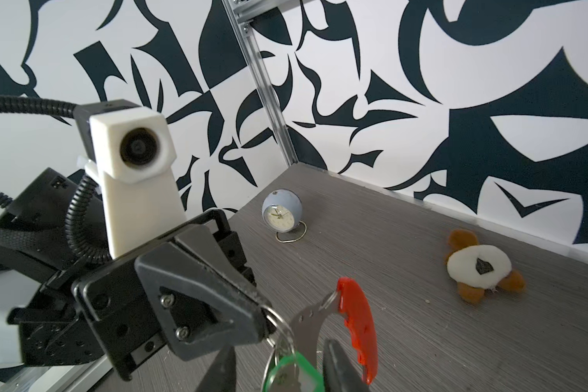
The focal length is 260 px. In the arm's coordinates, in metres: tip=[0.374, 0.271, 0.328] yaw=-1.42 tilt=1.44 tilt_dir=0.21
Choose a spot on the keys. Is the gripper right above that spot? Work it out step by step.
Keys: pixel (294, 385)
Spot straight below the gripper: (300, 384)
Error right in the picture ≈ -0.003 m
Error up in the picture ≈ 0.000 m
Picture right, in the arm's axes = (cos(yaw), sin(yaw)) = (cos(-1.42), sin(-1.42)) = (0.150, -0.989)
Picture up, in the arm's axes = (-sin(yaw), cos(yaw)) = (0.989, 0.150)
Move = error right × picture right + error up × picture up = -0.003 × (0.150, -0.989) + 0.000 × (0.989, 0.150) = (0.000, 0.003) m
Target = tip + move = (0.374, 0.271) + (0.000, 0.003) = (0.374, 0.274) m
Length of the move = √(0.000² + 0.003²) = 0.003 m
Lined up (within 0.02 m)? 0.003 < 0.02, so yes
